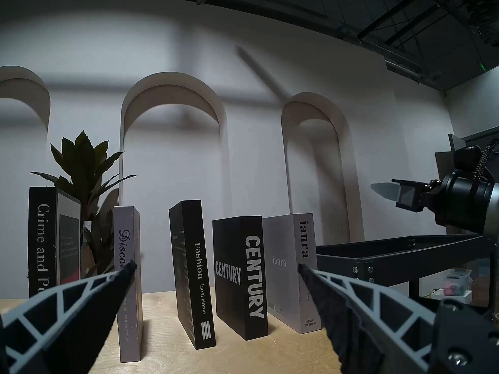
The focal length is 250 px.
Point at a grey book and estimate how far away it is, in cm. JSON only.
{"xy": [125, 216], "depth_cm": 37.2}
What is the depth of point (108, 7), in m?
1.766
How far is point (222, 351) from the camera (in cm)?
38.2
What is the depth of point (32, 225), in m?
0.325
